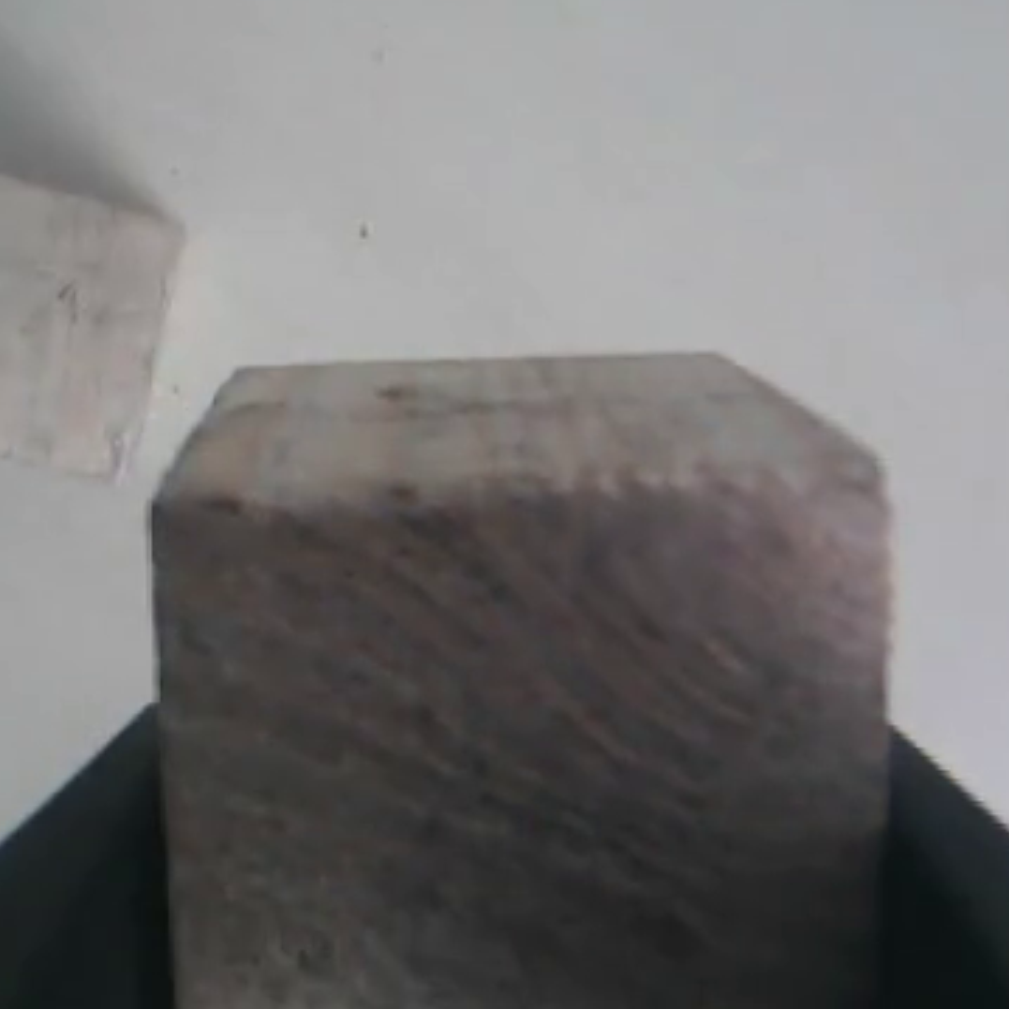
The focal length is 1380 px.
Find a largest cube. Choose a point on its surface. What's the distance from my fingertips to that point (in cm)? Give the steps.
Where the fingertips would meet: at (501, 792), depth ≈ 12.0 cm
Largest cube: at (521, 633), depth ≈ 8.6 cm
Forward = object depth − fingertip depth = 8.6 − 12.0 = -3.4 cm
Right of the fingertips ≈ 0.1 cm
Down from the fingertips ≈ -1.9 cm
Total distance = √(forward² + right² + down²) = √((-3.4)² + 0.1² + (-1.9)²) = 3.9 cm
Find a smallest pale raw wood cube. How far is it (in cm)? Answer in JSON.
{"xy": [15, 335], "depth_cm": 20.6}
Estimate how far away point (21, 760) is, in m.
0.25
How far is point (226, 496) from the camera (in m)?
0.08
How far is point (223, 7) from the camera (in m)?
0.24
